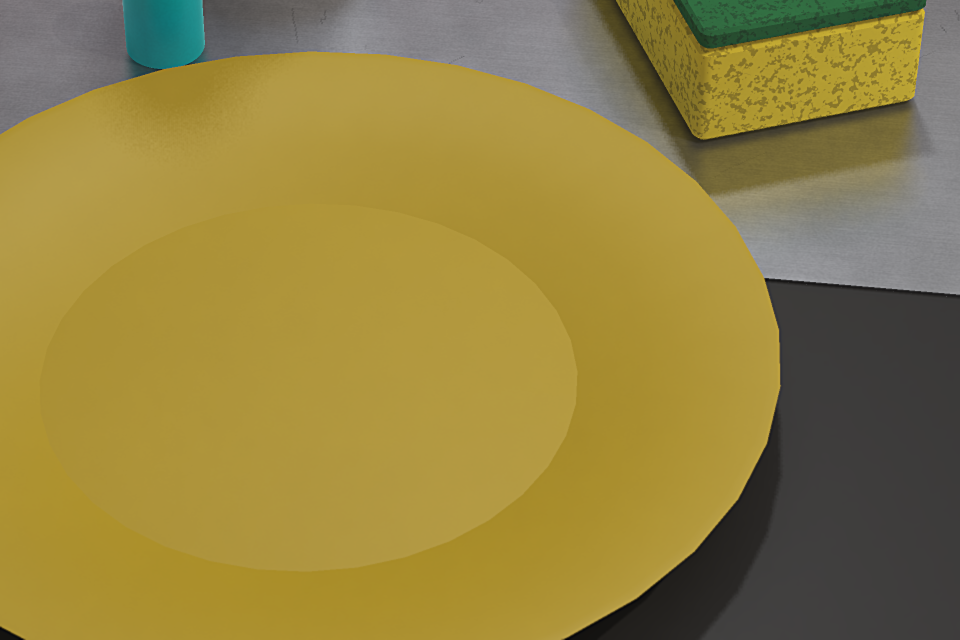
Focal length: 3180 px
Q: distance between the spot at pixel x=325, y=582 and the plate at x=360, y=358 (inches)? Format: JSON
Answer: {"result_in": 3.1}
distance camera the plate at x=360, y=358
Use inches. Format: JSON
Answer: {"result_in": 31.4}
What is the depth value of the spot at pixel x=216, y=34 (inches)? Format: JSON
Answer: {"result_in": 35.6}
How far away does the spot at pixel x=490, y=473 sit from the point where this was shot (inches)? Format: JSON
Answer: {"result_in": 30.2}
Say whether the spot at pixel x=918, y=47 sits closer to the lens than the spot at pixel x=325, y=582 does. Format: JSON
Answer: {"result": false}
